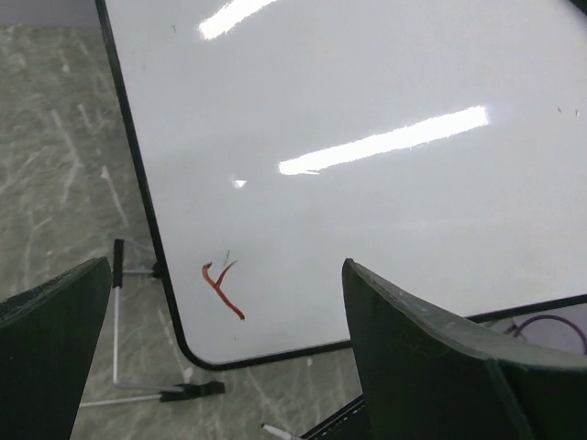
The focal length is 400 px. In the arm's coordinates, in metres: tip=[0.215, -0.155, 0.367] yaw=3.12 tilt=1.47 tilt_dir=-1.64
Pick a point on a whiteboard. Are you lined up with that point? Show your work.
Whiteboard: pixel (368, 137)
Going straight down, the gripper lands at: (94, 398)
Offset right in the image ≈ 0.089 m
Offset up in the image ≈ 0.105 m
Image right, in the arm's axes = (cos(yaw), sin(yaw)) = (cos(3.12), sin(3.12)) = (-1.000, 0.022)
Image up, in the arm's axes = (-sin(yaw), cos(yaw)) = (-0.022, -1.000)
Move = offset right × image right + offset up × image up = 0.089 × (-1.000, 0.022) + 0.105 × (-0.022, -1.000) = (-0.091, -0.103) m
Target = tip + move = (0.215, -0.155) + (-0.091, -0.103) = (0.124, -0.258) m
Distance to move = √((-0.091)² + (-0.103)²) = 0.137 m
Lined up (within 0.02 m)? 0.137 ≥ 0.02, so no
